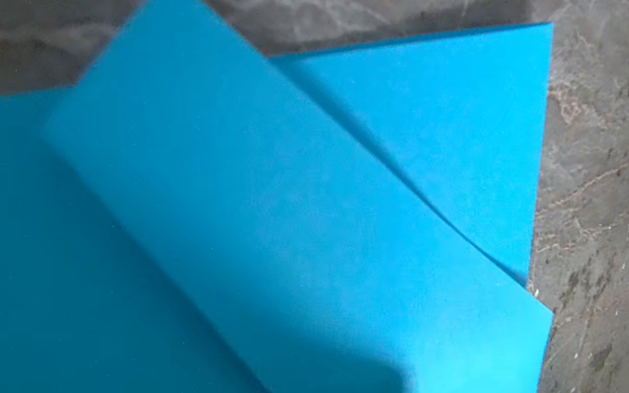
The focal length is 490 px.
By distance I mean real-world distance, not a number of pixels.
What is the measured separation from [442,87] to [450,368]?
55 millimetres

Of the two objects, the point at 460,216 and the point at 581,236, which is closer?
the point at 460,216

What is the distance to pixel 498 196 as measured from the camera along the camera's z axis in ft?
0.303

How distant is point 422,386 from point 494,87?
5.6cm

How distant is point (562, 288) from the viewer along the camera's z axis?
4.93 inches

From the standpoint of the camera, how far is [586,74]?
0.337 ft

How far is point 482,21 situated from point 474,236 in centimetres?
3.8

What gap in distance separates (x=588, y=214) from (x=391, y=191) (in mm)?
77

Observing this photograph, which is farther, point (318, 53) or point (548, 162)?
point (548, 162)

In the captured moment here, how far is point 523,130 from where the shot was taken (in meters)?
0.090

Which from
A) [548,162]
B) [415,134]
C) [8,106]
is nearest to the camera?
[8,106]

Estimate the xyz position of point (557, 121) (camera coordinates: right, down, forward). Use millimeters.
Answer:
(56, -16, 102)

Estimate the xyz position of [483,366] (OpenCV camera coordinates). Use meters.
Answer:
(0.038, 0.035, 0.105)

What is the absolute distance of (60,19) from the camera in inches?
2.04

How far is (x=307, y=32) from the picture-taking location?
6.5cm

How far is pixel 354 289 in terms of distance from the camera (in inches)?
3.07

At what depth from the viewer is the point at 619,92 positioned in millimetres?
113

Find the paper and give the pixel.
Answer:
(157, 243)
